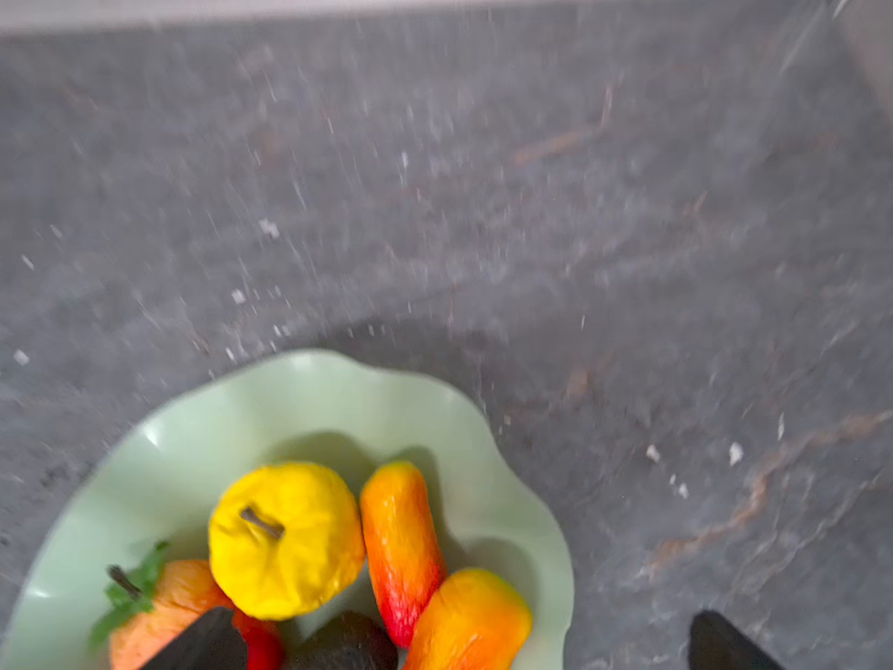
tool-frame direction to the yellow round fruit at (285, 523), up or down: down
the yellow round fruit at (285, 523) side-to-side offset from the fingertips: left 3 in
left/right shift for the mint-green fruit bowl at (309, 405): left 3 in
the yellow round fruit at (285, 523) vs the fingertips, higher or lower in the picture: higher
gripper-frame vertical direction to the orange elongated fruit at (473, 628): down
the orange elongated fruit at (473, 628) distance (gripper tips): 4 in
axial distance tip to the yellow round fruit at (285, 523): 3 in
